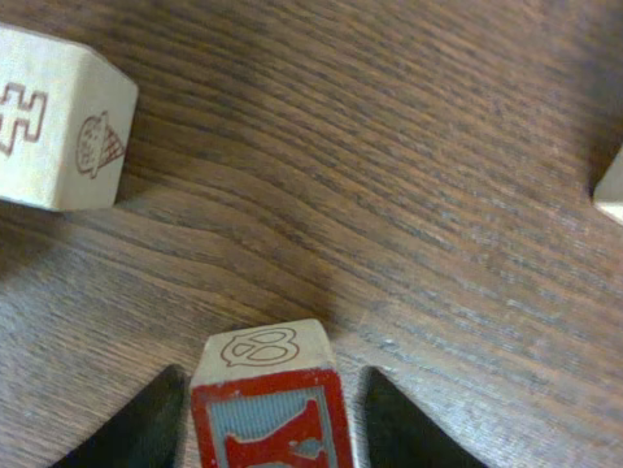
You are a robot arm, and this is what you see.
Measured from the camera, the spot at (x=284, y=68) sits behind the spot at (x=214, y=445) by three centimetres.
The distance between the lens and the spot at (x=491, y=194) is eleven centimetres.
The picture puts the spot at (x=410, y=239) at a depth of eleven centimetres.
